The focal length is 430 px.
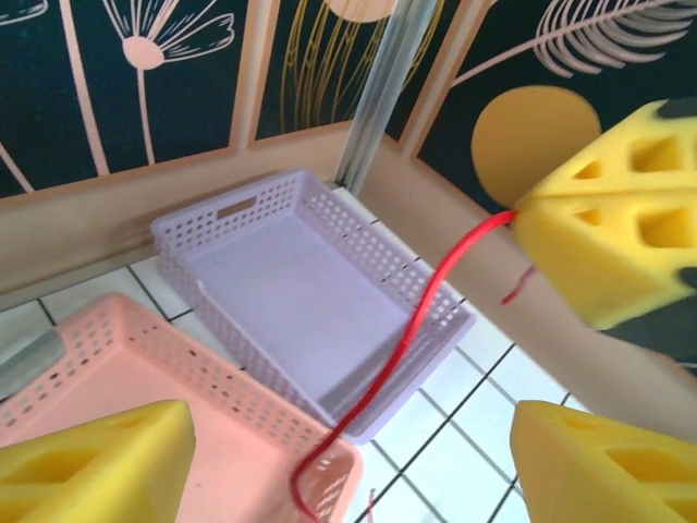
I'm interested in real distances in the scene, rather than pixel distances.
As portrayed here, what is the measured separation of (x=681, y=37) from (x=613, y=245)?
516 millimetres

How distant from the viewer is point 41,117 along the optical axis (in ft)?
1.282

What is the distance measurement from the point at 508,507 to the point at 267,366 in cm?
31.6

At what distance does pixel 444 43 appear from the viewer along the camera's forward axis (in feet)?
2.050

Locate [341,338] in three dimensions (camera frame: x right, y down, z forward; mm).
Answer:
(-6, 97, 563)

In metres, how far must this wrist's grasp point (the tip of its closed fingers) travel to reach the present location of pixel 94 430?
0.050

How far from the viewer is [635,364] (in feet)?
1.973

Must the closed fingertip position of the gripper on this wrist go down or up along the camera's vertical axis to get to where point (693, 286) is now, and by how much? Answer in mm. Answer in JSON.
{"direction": "up", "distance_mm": 30}

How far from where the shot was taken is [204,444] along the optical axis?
42.5 centimetres

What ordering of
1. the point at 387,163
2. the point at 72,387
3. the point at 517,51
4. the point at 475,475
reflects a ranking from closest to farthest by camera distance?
the point at 72,387 → the point at 475,475 → the point at 517,51 → the point at 387,163

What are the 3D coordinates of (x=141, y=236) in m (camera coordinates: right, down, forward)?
(-0.277, -0.036, 0.579)

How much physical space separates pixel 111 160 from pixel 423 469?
0.486 metres

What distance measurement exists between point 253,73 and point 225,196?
155 millimetres

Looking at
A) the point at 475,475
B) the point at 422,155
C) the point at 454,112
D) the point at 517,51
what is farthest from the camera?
the point at 422,155

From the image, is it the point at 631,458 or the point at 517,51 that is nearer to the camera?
the point at 631,458

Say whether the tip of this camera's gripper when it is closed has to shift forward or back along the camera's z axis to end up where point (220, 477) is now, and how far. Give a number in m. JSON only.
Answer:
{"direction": "forward", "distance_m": 0.316}

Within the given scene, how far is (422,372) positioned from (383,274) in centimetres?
19.3

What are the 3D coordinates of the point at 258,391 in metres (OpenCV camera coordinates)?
(-0.082, 0.119, 0.400)

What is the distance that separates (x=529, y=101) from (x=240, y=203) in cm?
41.4

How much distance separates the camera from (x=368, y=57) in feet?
2.152

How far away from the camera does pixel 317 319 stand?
1.871 ft

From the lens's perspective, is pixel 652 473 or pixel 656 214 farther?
pixel 656 214

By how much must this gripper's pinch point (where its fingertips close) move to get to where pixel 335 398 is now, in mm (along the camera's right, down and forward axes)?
(-14, 123, 409)

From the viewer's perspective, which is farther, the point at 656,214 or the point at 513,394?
the point at 513,394

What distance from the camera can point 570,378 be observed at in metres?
0.660

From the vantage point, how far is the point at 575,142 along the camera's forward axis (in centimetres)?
55.7

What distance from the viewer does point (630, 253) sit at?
0.311 ft
